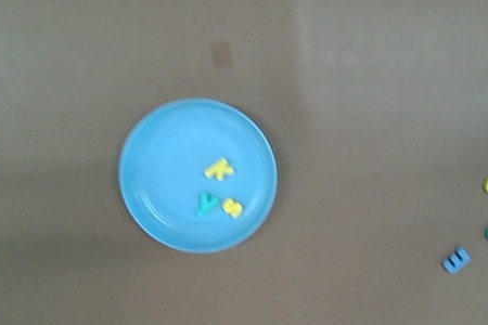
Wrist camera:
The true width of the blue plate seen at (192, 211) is 19.9 cm.
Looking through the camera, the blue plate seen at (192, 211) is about 56.2 cm away.
